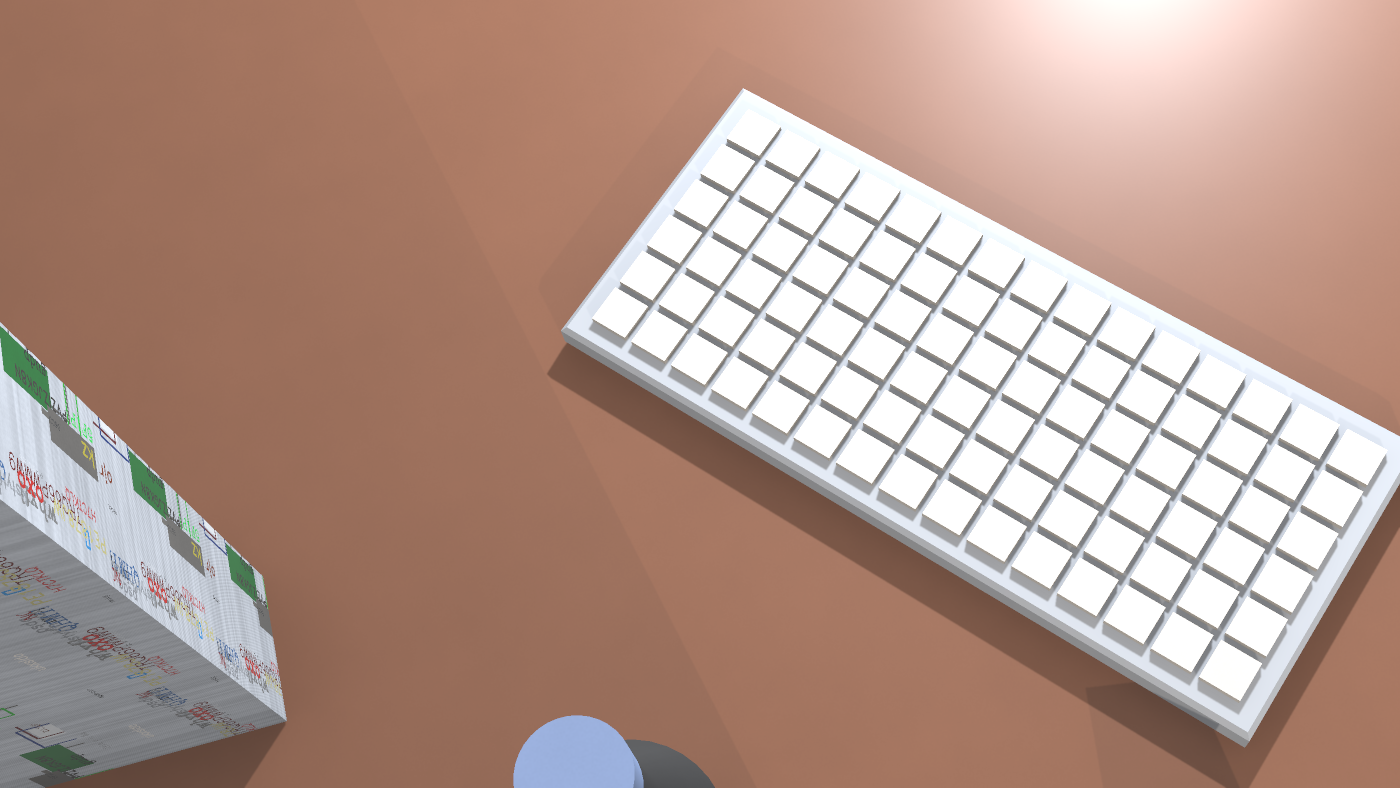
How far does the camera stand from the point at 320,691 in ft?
2.380

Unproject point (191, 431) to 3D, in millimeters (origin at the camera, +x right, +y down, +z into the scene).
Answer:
(-205, 15, 774)

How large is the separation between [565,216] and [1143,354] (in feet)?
0.789

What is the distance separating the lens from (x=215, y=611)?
66.6 centimetres

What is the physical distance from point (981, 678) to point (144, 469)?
0.998 feet

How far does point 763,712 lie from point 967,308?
17.4 cm

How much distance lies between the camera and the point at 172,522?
2.112 ft

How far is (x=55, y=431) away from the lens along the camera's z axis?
552 mm

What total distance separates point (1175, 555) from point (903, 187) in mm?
183

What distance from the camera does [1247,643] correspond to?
67.9 centimetres

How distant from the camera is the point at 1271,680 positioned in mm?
676

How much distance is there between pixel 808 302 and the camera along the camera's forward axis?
0.749 metres

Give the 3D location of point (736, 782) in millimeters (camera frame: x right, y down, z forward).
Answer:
(13, 141, 696)

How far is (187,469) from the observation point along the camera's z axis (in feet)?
2.517

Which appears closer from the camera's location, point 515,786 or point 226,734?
point 515,786

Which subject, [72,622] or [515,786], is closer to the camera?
[515,786]

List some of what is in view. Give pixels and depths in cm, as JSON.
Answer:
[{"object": "keyboard", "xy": [997, 409], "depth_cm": 72.3}]

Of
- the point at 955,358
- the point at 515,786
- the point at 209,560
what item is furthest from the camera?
the point at 955,358
